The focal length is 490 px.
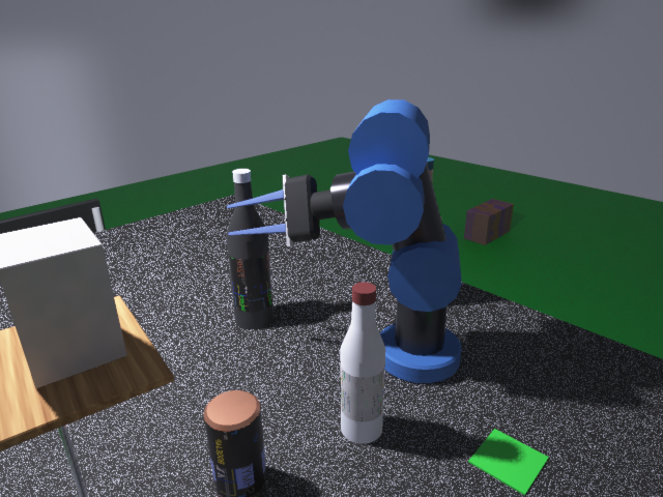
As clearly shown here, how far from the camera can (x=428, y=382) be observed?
0.795 metres

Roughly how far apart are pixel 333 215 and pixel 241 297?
0.282 metres

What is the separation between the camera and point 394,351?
2.694 feet

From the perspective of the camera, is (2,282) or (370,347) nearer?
(2,282)

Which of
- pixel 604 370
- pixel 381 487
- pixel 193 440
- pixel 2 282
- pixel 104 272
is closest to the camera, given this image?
pixel 2 282

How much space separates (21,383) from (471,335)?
741 millimetres

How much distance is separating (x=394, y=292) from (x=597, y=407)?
35.2cm

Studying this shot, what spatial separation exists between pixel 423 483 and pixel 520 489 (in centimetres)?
11.9

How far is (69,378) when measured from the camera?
37.3 centimetres

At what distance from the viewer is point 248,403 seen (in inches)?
23.19

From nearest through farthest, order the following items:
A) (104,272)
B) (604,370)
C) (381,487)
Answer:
(104,272) < (381,487) < (604,370)

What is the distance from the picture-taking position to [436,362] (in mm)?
793

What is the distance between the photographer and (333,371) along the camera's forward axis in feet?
2.727

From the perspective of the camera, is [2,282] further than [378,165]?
No

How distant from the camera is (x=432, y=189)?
28.57 inches

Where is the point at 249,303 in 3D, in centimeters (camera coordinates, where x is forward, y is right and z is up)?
(92.1, -15.3, -10.3)

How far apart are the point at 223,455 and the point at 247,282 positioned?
14.78 inches

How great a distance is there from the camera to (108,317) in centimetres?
37.6

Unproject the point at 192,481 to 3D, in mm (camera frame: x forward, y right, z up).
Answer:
(634, -178, -299)

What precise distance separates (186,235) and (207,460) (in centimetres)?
80.9

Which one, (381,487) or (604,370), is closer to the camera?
(381,487)

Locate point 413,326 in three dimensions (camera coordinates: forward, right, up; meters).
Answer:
(0.790, 0.132, -0.125)

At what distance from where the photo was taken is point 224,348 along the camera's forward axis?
0.893m
